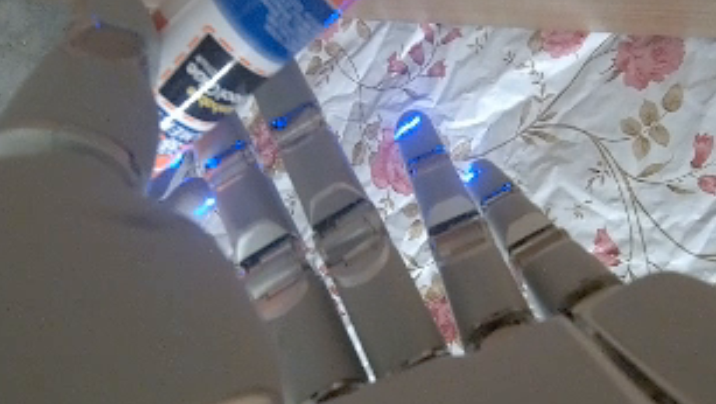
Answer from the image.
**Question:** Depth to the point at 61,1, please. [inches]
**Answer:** 30.4 inches from the camera.

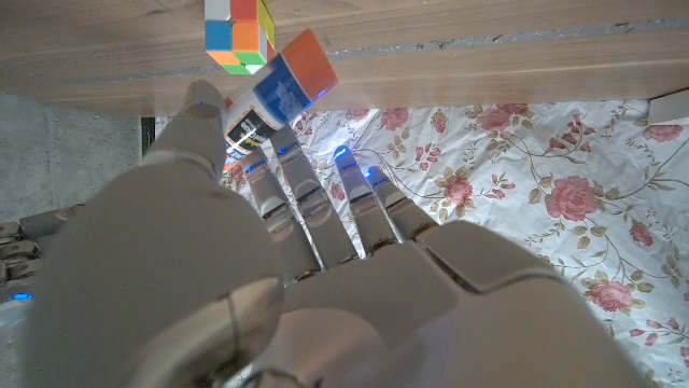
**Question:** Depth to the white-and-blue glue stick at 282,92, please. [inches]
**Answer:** 4.4 inches from the camera.

